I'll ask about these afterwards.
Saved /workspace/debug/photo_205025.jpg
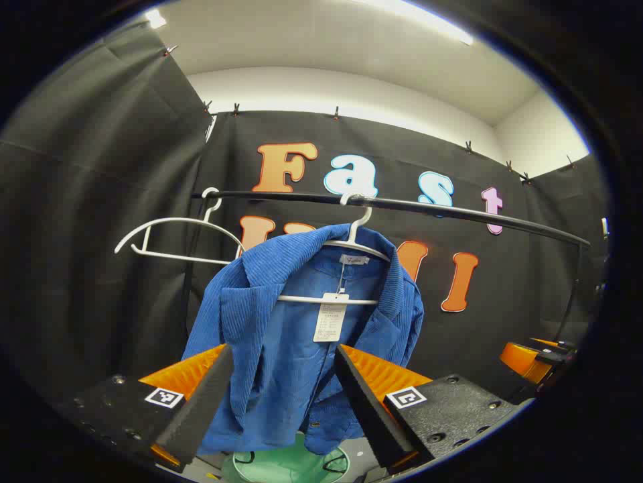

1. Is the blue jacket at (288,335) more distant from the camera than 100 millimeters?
yes
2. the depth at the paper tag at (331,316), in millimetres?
About 318 millimeters.
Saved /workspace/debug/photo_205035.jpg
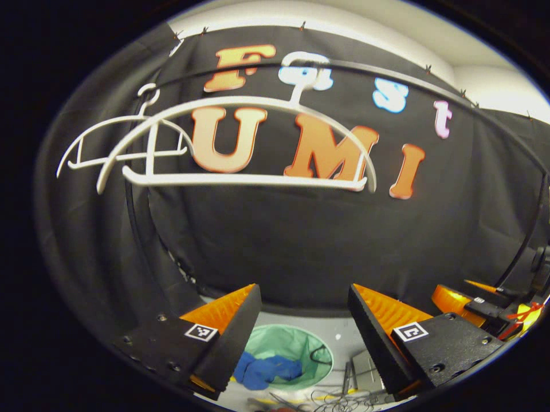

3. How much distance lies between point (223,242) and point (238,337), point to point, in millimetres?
My estimate is 835 millimeters.
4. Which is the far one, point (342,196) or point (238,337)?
I'd go with point (342,196).
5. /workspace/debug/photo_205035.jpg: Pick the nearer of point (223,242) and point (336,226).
Should be point (336,226).
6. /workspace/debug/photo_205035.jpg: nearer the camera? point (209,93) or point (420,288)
Point (209,93) is closer to the camera.
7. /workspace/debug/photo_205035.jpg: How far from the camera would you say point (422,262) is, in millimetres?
Roughly 714 millimeters from the viewpoint.
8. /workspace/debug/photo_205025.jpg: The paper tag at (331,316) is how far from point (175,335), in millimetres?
That's roughly 899 millimeters.
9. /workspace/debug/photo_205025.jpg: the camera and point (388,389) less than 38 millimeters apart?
no
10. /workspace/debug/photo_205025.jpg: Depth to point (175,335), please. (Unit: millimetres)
Estimated at 749 millimeters.
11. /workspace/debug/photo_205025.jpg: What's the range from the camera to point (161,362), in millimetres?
Around 624 millimeters.
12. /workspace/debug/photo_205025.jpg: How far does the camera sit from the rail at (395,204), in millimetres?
Depth: 310 millimeters.
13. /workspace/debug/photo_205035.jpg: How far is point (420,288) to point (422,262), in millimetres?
Estimated: 283 millimeters.
